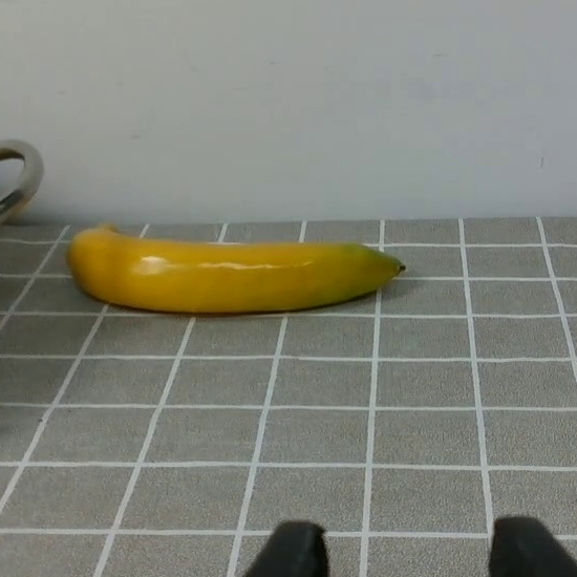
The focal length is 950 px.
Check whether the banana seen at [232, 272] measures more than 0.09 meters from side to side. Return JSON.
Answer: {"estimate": false}
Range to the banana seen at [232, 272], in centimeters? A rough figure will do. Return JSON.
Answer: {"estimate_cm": 48}
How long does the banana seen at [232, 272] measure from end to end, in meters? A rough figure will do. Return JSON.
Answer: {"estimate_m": 0.17}
